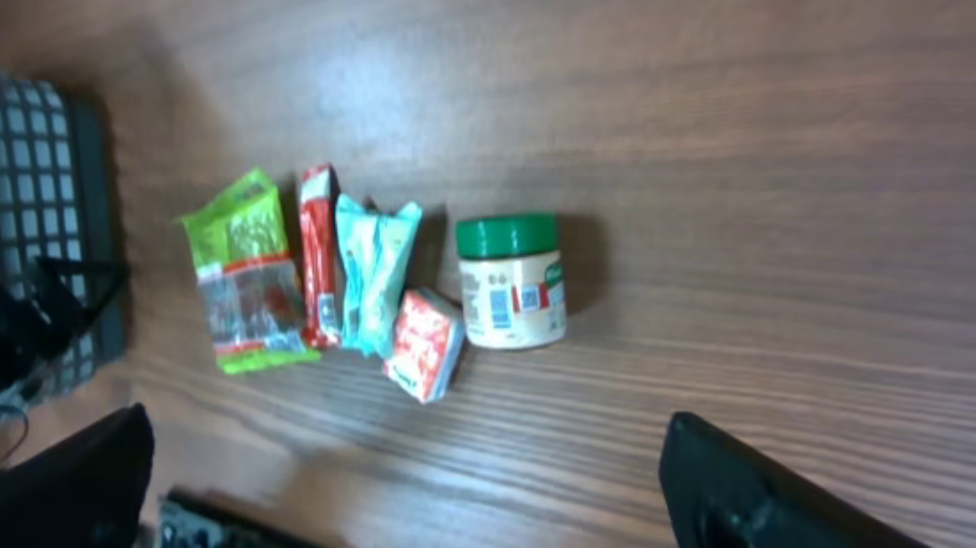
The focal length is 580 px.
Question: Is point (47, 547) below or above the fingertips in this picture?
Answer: Below

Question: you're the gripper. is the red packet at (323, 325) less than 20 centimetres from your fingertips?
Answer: No

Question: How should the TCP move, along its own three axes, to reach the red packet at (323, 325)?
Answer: Left by 6.9 centimetres, down by 19.6 centimetres, forward by 32.0 centimetres

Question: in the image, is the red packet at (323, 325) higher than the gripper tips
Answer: Yes

